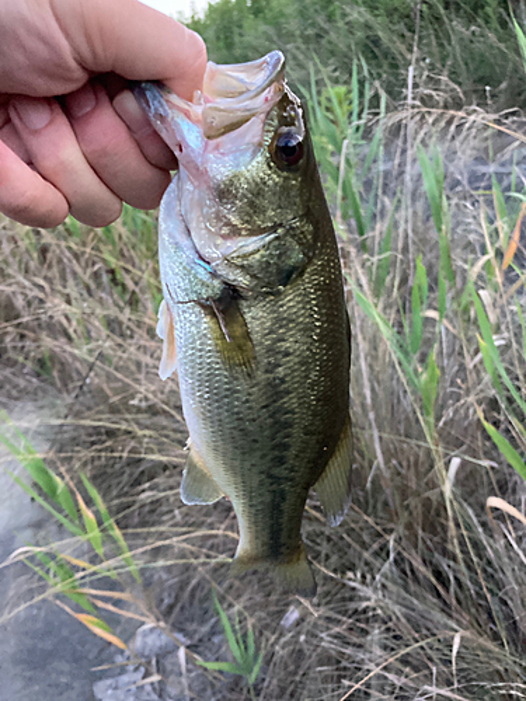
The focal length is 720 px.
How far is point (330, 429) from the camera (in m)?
0.284
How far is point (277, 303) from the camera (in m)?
0.272
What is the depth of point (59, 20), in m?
0.268
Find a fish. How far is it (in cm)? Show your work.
Pixel: (254, 311)
Endpoints: (225, 67), (288, 589)
Span in pixels = sqrt((288 - 225)^2 + (589 - 67)^2) = 526 px
Physical span: about 20.0 cm
Depth = focal length * physical span / span in pixels = 720 * 20.0 / 526 = 27.4 cm
